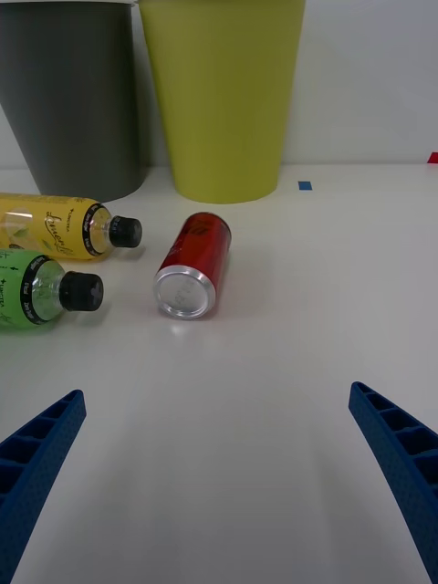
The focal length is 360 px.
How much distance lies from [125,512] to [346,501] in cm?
11.4

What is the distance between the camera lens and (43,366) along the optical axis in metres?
0.265

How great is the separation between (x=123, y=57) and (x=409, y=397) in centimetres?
48.6

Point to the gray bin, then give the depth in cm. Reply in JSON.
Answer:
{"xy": [73, 96], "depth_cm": 42.4}

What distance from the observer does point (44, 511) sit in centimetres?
18.4

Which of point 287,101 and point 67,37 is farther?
point 287,101

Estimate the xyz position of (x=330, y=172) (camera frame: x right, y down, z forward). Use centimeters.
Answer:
(18.7, -19.8, 58.9)

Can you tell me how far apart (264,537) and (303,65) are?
595 millimetres

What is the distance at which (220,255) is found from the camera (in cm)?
30.9

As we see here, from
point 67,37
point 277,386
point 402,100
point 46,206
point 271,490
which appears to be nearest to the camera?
point 271,490

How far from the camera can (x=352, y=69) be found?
1.757 ft

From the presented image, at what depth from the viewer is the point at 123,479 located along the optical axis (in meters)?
0.196

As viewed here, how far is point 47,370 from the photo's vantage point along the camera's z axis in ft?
0.858

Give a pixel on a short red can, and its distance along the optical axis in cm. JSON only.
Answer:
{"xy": [193, 265], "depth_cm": 27.6}

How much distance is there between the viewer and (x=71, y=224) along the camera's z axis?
34.5cm

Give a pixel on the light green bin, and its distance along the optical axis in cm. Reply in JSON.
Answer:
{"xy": [223, 96], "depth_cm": 40.8}

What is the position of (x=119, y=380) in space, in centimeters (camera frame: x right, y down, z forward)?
(-7.0, 6.2, 25.2)

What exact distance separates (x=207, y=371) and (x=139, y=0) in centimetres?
40.8

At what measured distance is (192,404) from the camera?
23.4cm

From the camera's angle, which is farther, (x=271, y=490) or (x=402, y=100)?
(x=402, y=100)
